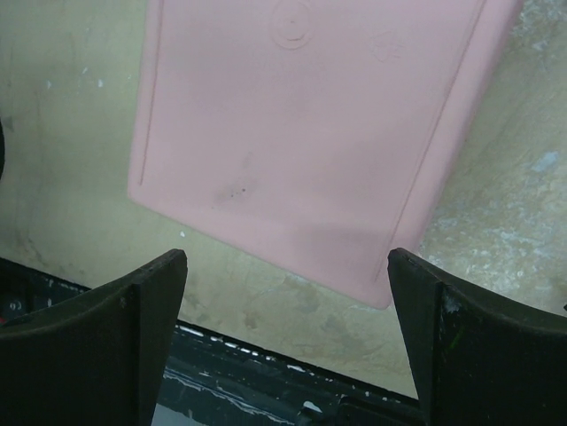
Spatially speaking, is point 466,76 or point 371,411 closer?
point 466,76

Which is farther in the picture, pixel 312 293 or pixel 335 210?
pixel 312 293

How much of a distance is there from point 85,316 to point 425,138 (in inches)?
6.04

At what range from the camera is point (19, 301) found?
45.3 cm

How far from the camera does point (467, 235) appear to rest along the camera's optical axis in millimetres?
247

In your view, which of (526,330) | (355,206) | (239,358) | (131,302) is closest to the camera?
(526,330)

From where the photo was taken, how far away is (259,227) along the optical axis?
209 mm

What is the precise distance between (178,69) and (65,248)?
1.033ft

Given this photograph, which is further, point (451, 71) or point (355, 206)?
point (355, 206)

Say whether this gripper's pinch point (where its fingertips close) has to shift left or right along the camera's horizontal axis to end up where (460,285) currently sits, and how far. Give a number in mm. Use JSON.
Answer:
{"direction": "right", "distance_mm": 50}

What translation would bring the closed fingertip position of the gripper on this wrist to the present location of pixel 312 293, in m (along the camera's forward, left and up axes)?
(0.155, -0.021, -0.050)

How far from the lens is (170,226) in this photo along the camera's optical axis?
1.127 ft

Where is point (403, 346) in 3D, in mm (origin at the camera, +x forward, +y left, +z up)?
(285, -94, -106)

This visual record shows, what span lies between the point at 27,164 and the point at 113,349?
1.362 ft

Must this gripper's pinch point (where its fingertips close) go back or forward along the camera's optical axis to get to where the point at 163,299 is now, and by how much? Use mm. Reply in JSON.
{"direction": "back", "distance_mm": 28}

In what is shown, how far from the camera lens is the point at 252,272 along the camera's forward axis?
322 mm

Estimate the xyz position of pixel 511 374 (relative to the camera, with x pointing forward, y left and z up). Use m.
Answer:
(0.067, -0.043, -0.030)

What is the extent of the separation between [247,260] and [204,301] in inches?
2.87

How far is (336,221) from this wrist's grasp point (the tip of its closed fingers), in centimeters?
5.1

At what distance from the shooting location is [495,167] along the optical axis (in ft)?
0.756

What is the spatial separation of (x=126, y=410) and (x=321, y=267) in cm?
12.6

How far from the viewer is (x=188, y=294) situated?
1.171ft

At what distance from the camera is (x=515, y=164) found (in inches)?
8.89

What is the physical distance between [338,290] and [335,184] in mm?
62

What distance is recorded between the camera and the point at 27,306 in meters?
0.452

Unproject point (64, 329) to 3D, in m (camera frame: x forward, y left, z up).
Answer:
(0.069, 0.045, -0.023)

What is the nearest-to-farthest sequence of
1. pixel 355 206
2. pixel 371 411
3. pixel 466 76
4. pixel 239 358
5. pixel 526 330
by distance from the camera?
1. pixel 526 330
2. pixel 466 76
3. pixel 355 206
4. pixel 371 411
5. pixel 239 358
